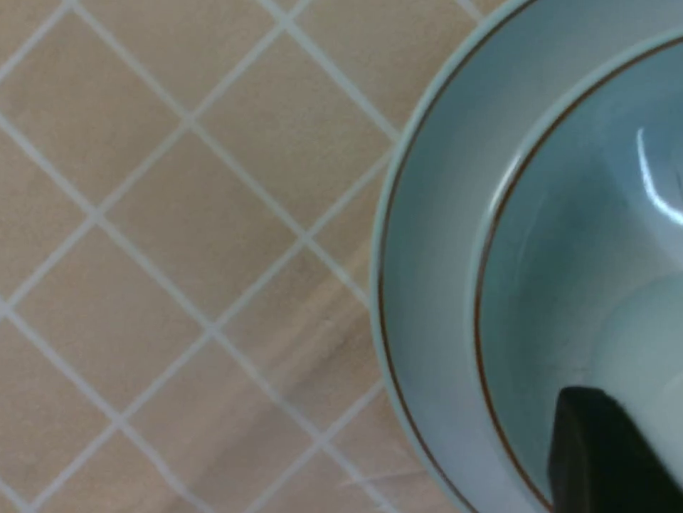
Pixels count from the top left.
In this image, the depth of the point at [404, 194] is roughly 17.2cm.
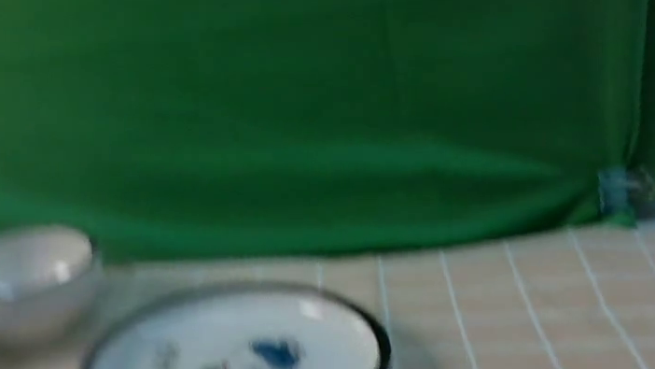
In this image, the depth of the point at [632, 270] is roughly 63.3cm.
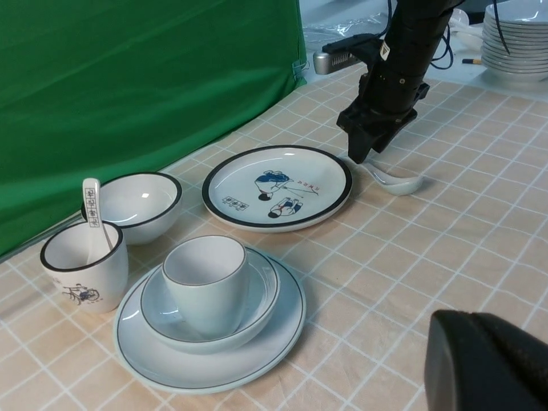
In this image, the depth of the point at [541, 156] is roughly 68.9cm.
